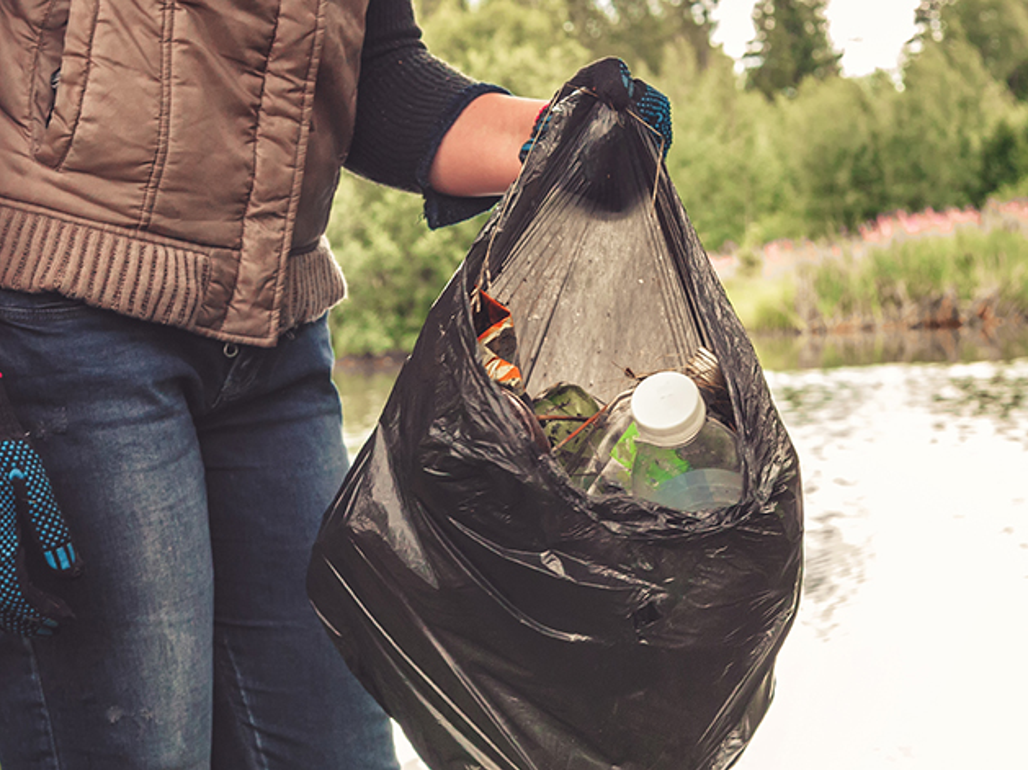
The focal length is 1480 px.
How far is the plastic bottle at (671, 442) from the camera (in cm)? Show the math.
Endpoints: (599, 478), (743, 478)
Physical size: about 11.6 cm
Size in the image = 743 - 599 = 144 px
Distance from the camera = focal length * physical size / size in the image = 1480 * 11.6 / 144 = 119.2 cm
